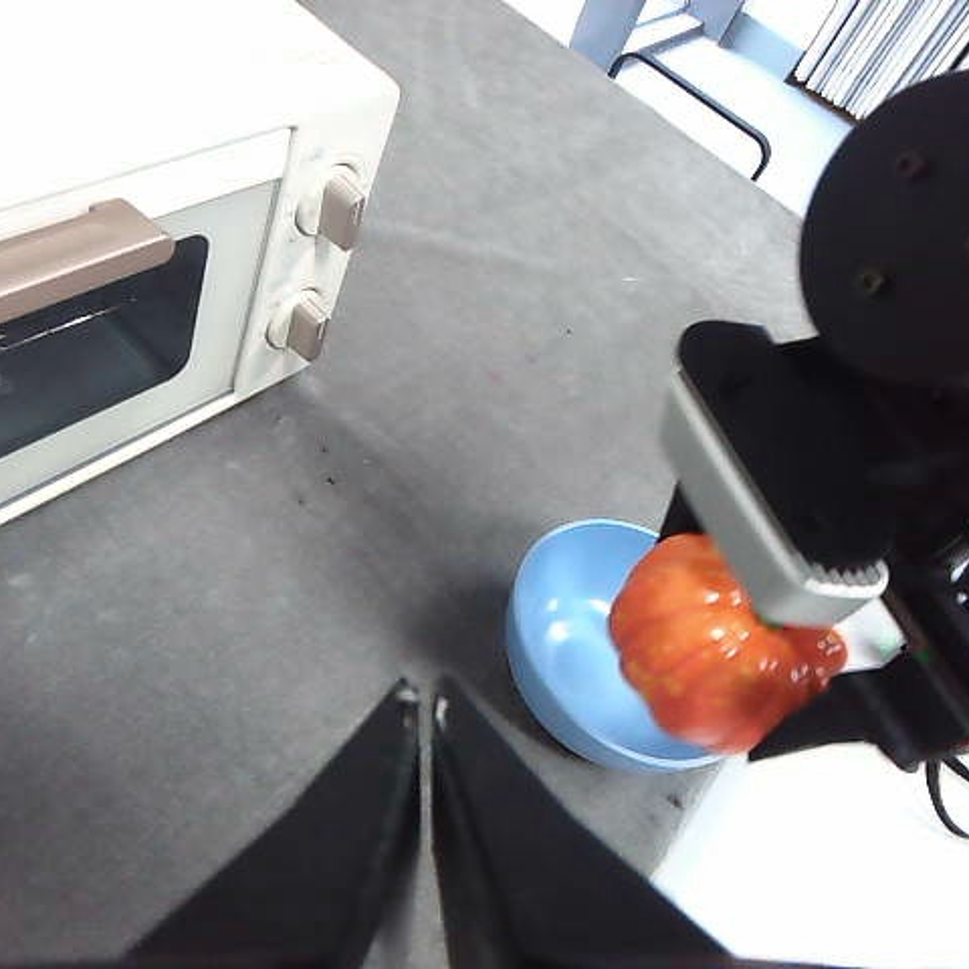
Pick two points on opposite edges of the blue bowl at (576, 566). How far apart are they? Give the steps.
Actual size ≈ 13.0 cm
Opposite edges: (562, 528), (631, 771)
Apparent size = √((631 - 562)² + (771 - 528)²) = 253 px
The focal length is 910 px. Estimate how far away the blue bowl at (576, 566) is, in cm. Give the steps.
Distance = focal length · actual size / apparent size = 910 · 13.0 / 253 = 46.8 cm
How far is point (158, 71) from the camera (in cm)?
34.9
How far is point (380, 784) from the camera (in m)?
0.09
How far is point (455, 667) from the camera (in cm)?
47.7
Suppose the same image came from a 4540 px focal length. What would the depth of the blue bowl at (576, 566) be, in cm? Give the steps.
Distance = focal length · actual size / apparent size = 4540 · 13.0 / 253 = 233.3 cm
